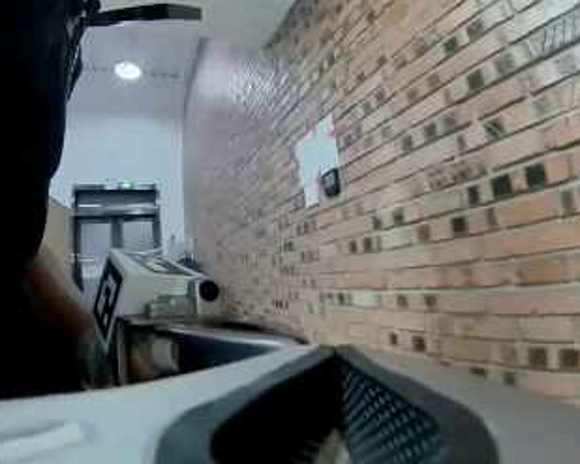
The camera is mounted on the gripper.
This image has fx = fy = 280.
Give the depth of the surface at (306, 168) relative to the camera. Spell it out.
One hundred twenty-one centimetres
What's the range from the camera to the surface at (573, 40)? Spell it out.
Twenty-nine centimetres
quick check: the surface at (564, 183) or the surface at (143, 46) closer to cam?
The surface at (564, 183)
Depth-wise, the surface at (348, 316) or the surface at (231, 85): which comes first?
The surface at (348, 316)
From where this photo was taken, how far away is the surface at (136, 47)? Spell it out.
Four hundred seventy-four centimetres
